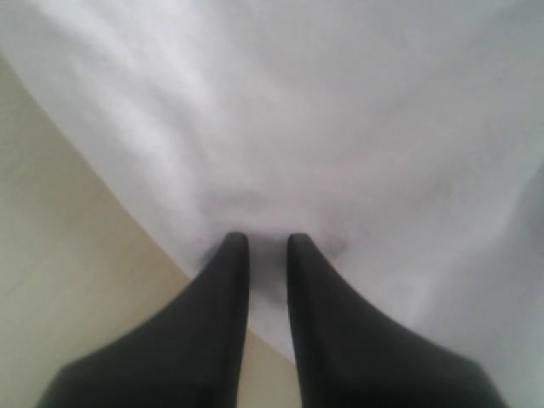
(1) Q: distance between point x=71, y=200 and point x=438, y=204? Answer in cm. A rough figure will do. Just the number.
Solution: 11
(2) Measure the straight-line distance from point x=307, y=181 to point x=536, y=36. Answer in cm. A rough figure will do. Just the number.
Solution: 8
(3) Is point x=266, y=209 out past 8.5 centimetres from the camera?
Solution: yep
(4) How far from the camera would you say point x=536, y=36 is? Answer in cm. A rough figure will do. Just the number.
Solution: 13
